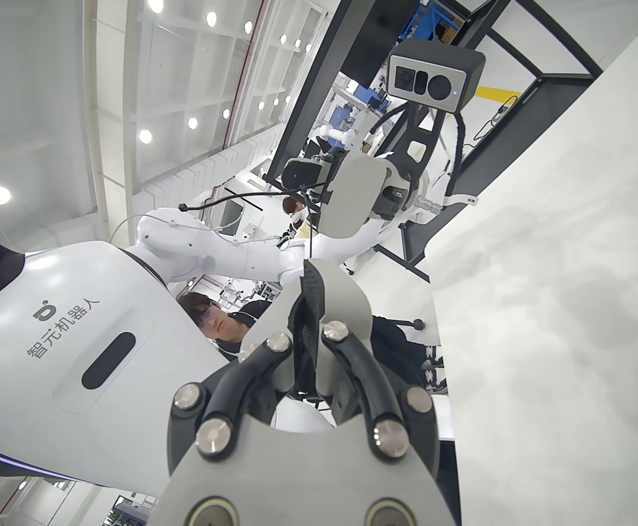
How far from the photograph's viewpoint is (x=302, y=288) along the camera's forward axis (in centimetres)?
11.0

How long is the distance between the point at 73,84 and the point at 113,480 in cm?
347.5

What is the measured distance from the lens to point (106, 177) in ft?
9.051

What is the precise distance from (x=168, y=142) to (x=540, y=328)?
184.74 inches

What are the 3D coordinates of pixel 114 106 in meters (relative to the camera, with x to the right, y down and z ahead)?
(-1.995, -1.602, 2.299)

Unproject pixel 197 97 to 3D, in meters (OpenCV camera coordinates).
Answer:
(-1.857, -2.701, 3.779)

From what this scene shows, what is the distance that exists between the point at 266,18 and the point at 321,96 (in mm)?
4804

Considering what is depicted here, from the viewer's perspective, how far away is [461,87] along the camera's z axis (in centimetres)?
16.1

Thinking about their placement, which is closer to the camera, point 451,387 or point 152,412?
point 152,412

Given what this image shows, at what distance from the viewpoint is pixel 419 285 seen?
161.6cm

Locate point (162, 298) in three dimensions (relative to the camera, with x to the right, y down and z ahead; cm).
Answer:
(-20.7, 4.7, 33.4)

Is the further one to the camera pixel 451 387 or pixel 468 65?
pixel 451 387

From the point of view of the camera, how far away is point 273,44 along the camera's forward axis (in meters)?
4.527

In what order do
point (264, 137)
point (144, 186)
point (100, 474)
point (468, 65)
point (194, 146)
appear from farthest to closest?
point (264, 137) → point (194, 146) → point (144, 186) → point (100, 474) → point (468, 65)

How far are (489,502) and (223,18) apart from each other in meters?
5.154

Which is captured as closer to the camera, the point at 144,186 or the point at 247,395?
the point at 247,395

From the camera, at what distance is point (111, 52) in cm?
201.3

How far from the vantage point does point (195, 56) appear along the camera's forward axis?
3.257 metres

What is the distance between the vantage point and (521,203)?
14.34 inches

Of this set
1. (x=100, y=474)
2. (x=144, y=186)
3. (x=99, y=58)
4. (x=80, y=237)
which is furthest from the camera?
(x=144, y=186)

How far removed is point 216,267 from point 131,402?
26.3 cm

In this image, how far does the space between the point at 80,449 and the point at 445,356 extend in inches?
18.05

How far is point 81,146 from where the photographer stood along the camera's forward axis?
2551mm
